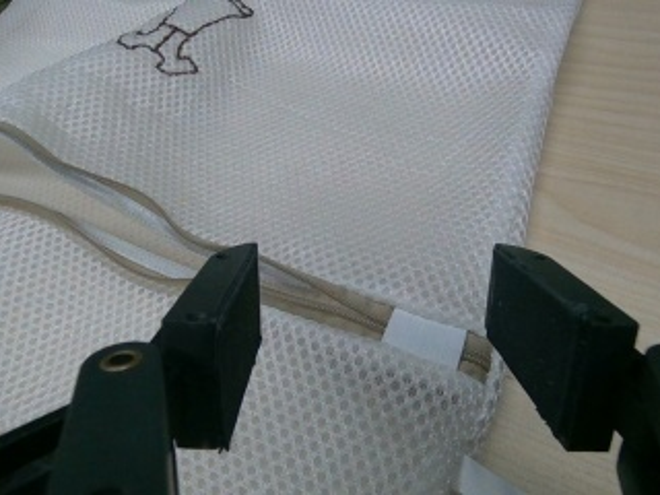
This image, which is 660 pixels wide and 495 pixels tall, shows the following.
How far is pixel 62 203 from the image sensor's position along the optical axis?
7.99 inches

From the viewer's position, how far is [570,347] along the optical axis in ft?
0.23

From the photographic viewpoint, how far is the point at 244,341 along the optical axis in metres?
0.09

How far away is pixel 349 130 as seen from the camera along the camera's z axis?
0.21 meters

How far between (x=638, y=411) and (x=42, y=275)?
0.20 metres

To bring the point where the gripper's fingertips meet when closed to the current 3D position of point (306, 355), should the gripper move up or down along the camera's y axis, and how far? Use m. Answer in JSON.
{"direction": "down", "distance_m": 0.028}

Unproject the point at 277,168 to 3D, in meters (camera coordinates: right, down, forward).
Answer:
(-0.024, -0.036, 0.203)

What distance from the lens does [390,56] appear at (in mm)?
230

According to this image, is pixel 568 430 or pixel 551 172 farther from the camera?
pixel 551 172

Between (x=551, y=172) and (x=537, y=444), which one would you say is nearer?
(x=537, y=444)

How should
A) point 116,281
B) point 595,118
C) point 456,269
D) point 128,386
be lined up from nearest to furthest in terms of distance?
point 128,386 < point 456,269 < point 116,281 < point 595,118

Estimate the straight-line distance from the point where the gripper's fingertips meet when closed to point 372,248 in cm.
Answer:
5.6

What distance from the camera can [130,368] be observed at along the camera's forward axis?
6.5cm

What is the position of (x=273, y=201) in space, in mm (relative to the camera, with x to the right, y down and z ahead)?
(-24, -20, 192)

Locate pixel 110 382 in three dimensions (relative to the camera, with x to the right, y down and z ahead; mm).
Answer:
(-30, 19, 62)

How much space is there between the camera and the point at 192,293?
0.263 feet

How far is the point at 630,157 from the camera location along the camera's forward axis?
7.32 inches

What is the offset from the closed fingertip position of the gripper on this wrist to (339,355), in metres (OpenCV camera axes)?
(-0.007, 0.028, 0.030)

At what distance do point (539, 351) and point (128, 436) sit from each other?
0.07m

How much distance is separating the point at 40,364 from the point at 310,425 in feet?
0.34

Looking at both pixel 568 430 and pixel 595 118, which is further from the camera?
pixel 595 118

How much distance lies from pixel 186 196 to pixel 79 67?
9.0 cm

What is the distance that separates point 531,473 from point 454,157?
4.77 inches

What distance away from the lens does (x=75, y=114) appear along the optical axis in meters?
0.20

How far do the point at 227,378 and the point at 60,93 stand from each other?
194 mm

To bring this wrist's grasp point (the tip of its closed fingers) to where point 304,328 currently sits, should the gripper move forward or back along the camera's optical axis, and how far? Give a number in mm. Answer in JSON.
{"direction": "forward", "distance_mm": 37}

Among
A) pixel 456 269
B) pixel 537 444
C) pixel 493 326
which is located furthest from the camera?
pixel 456 269
